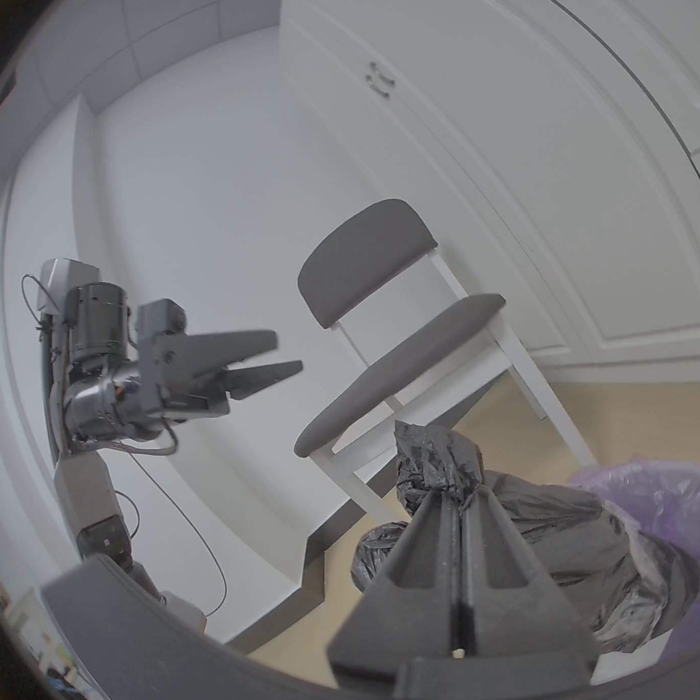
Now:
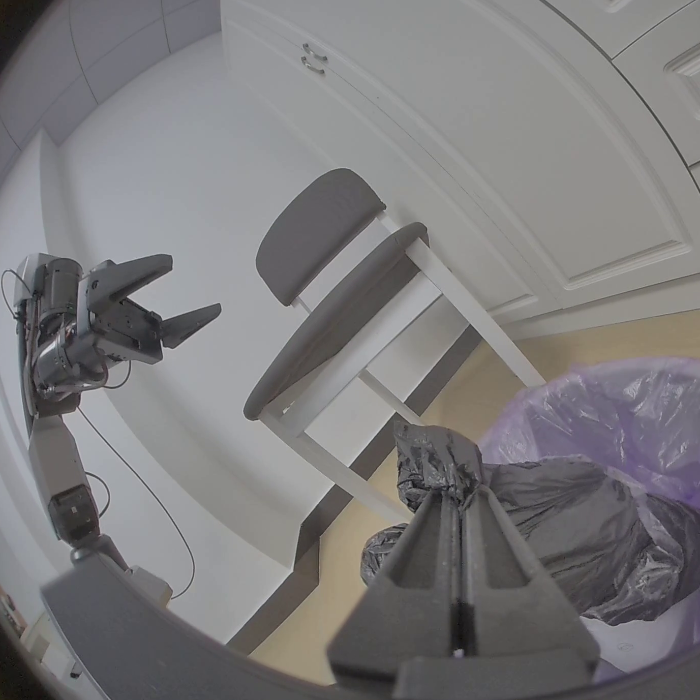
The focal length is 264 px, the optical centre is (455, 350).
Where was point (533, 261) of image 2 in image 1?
[573, 317]
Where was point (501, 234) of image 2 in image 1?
[547, 287]
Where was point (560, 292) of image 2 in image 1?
[594, 348]
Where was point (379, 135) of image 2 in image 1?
[437, 171]
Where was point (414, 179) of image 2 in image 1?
[466, 220]
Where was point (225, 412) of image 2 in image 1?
[244, 419]
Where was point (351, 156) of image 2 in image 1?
[404, 186]
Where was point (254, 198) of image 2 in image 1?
[295, 207]
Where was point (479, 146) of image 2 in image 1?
[541, 204]
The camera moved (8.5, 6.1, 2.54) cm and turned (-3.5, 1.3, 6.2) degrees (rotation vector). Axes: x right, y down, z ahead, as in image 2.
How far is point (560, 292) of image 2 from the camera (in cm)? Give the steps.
Match in image 1: (594, 348)
Lens distortion: too large to triangulate
Depth ≈ 62.2 cm
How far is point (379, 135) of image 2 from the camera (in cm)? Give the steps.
Match in image 1: (437, 171)
Lens distortion: too large to triangulate
Depth ≈ 55.7 cm
